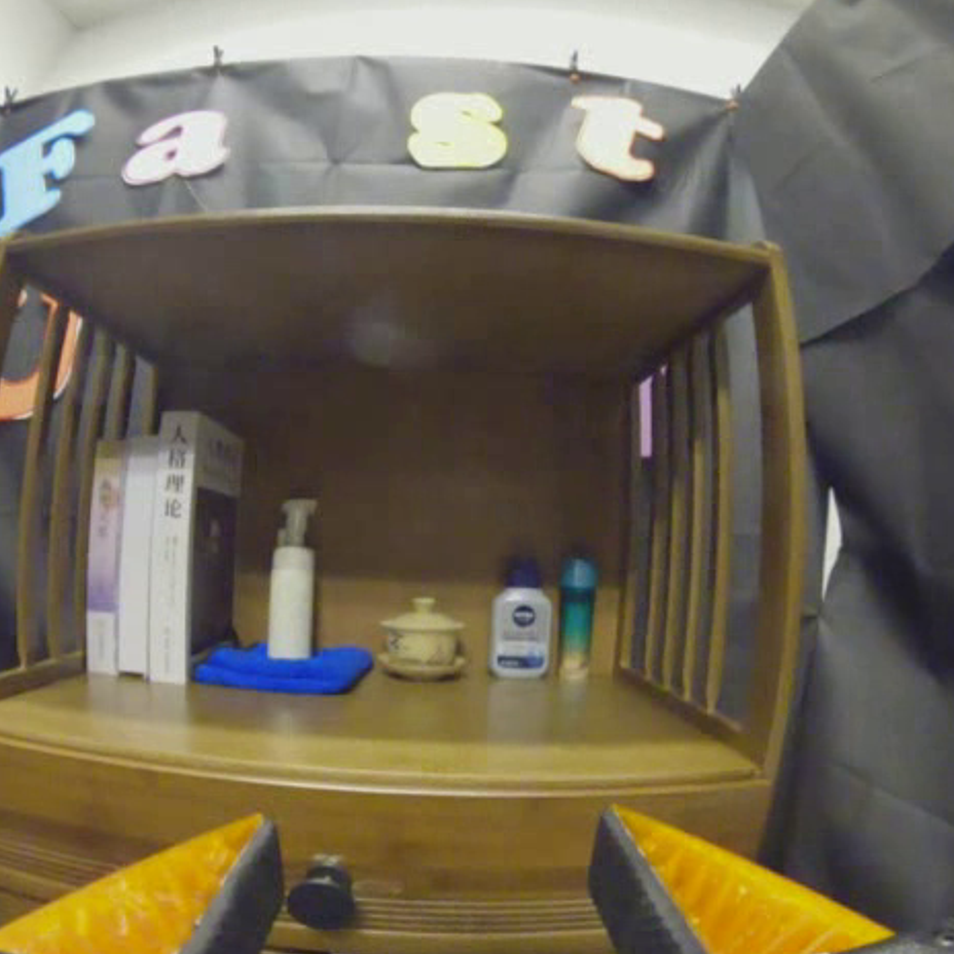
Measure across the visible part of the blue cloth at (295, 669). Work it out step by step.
Actual size ≈ 15.5 cm
Endpoints: (196, 667), (367, 671)
Size in pixels = √((367 − 196)² + (671 − 667)²) = 171 px
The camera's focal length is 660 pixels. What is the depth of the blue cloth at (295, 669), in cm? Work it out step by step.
Depth = focal length × actual size / size in pixels = 660 × 15.5 / 171 = 59.8 cm
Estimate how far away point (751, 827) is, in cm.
34.8
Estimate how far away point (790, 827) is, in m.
0.873
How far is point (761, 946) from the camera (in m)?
0.078
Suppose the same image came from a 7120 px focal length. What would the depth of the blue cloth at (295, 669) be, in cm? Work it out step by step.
Depth = focal length × actual size / size in pixels = 7120 × 15.5 / 171 = 645.4 cm
